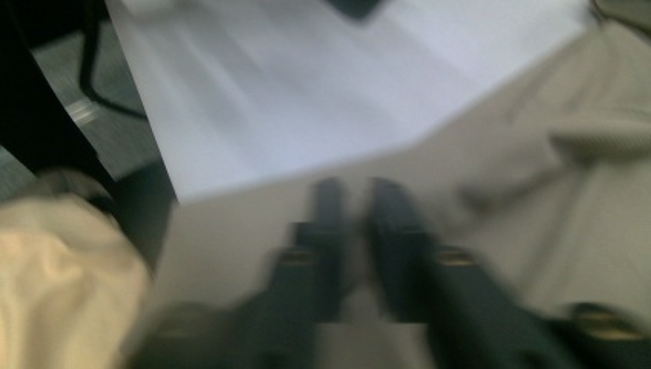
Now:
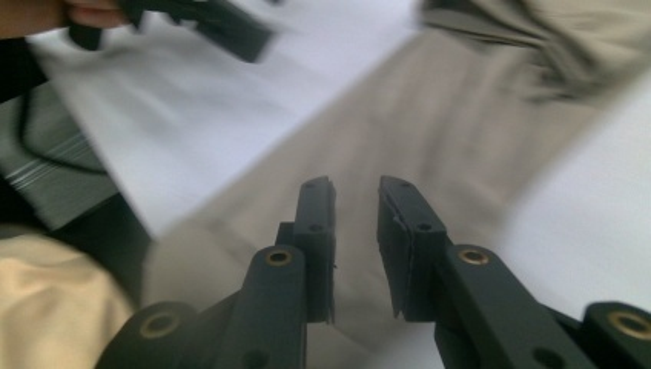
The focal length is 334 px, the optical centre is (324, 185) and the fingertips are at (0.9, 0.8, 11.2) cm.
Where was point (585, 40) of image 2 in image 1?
out of view
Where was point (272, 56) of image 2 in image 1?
[380, 21]
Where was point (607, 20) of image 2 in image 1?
out of view
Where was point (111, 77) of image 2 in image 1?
[175, 34]
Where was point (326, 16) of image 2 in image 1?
out of view
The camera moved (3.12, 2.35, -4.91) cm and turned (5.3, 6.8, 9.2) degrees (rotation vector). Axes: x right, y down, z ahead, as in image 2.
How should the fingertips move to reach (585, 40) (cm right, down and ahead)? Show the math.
Same point in image 1: out of view, so can't triangulate
Depth ≈ 18.5 cm
Right of the camera ≈ 14.6 cm
Down from the camera ≈ -8.1 cm
From the fingertips = (right, down, depth) − fingertips = (14.6, -8.1, 18.5) − (0.9, 0.8, 11.2) = (13.7, -8.9, 7.3) cm
Between the fingers? no
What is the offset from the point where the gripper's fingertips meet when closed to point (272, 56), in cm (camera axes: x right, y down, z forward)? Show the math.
Same point in image 1: (380, 21)
Lens distortion: small
With the camera's turn undone = (380, 21) rotated by (-5.3, -6.8, -9.2) degrees = (315, 55)
Shift in x = 315 − 272 = 43 px
Pixels from centre = 315 − 324 = -9 px
Depth = (focal length × move right − pixels from centre × move ahead) ÷ shift = (334 × 3.12 − (-9) × (-4.91)) ÷ 43 = (1042.08 − 44.19) ÷ 43 = 997.89 ÷ 43 = 23.2 cm
Right of the camera = (x − centre x) × depth ÷ focal length = (272 − 324) × 23.2 ÷ 334 = -3.6 cm
Down from the camera = (y − centre y) × depth ÷ focal length = (56 − 185) × 23.2 ÷ 334 = -9.0 cm
From the fingertips = (right, down, depth) − fingertips = (-3.6, -9.0, 23.2) − (0.9, 0.8, 11.2) = (-4.5, -9.8, 12.0) cm
Between the fingers? no
